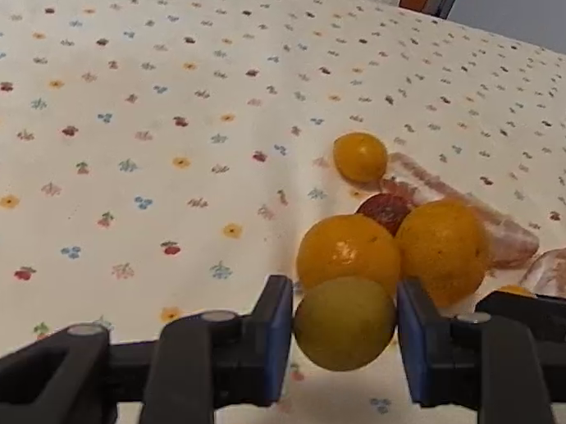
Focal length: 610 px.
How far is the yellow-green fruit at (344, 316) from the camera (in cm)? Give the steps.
Physical size ≈ 2.2 cm
Edges: (344, 277), (344, 371)
Size in the image = 371 − 277 = 94 px
Depth = focal length × physical size / size in the image = 610 × 2.2 / 94 = 14.3 cm
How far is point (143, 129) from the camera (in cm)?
27.2
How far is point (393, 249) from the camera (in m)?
0.225
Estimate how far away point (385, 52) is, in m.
0.442
